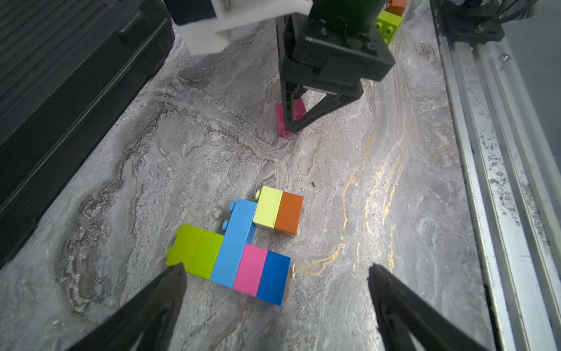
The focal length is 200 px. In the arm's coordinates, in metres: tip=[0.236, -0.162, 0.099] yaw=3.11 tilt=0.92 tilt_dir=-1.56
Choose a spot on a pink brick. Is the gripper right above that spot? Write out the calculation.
Pink brick: at (250, 269)
Where the gripper would land: (280, 273)
Gap right in the image ≈ -0.024 m
Gap up in the image ≈ 0.002 m
Image right, in the arm's axes = (cos(yaw), sin(yaw)) = (cos(3.11), sin(3.11)) = (-1.000, 0.032)
Image up, in the arm's axes = (-sin(yaw), cos(yaw)) = (-0.032, -1.000)
Move = gap right × image right + gap up × image up = -0.024 × (-1.000, 0.032) + 0.002 × (-0.032, -1.000) = (0.024, -0.003) m
New position = tip + move = (0.236, -0.162) + (0.024, -0.003) = (0.260, -0.165) m
Distance to move = √(0.024² + (-0.003)²) = 0.024 m
Lined up (within 0.02 m)? 0.024 ≥ 0.02, so no
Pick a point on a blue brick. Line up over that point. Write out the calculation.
Blue brick: at (240, 223)
Where the gripper would land: (280, 273)
Gap right in the image ≈ -0.034 m
Gap up in the image ≈ 0.035 m
Image right, in the arm's axes = (cos(yaw), sin(yaw)) = (cos(3.11), sin(3.11)) = (-1.000, 0.032)
Image up, in the arm's axes = (-sin(yaw), cos(yaw)) = (-0.032, -1.000)
Move = gap right × image right + gap up × image up = -0.034 × (-1.000, 0.032) + 0.035 × (-0.032, -1.000) = (0.033, -0.036) m
New position = tip + move = (0.236, -0.162) + (0.033, -0.036) = (0.269, -0.198) m
Distance to move = √(0.033² + (-0.036)²) = 0.049 m
Lined up before moving (within 0.02 m)? 0.049 ≥ 0.02, so no
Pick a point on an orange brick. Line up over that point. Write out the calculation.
Orange brick: at (287, 222)
Where the gripper would land: (280, 273)
Gap right in the image ≈ 0.006 m
Gap up in the image ≈ 0.035 m
Image right, in the arm's axes = (cos(yaw), sin(yaw)) = (cos(3.11), sin(3.11)) = (-1.000, 0.032)
Image up, in the arm's axes = (-sin(yaw), cos(yaw)) = (-0.032, -1.000)
Move = gap right × image right + gap up × image up = 0.006 × (-1.000, 0.032) + 0.035 × (-0.032, -1.000) = (-0.007, -0.035) m
New position = tip + move = (0.236, -0.162) + (-0.007, -0.035) = (0.229, -0.197) m
Distance to move = √((-0.007)² + (-0.035)²) = 0.036 m
Lined up before moving (within 0.02 m)? 0.036 ≥ 0.02, so no
